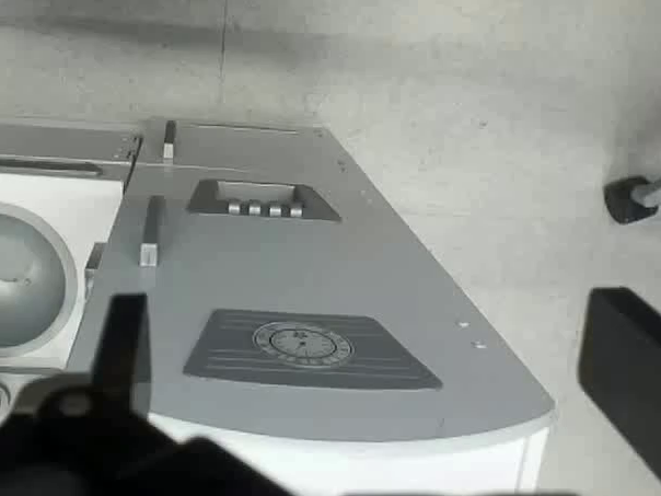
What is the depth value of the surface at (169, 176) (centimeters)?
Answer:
76.1 cm
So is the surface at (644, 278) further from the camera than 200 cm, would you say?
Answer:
nope
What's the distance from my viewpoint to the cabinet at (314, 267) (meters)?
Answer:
0.541 m
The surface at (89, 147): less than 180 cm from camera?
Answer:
yep
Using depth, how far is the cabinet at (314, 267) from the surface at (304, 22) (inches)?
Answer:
29.7 in
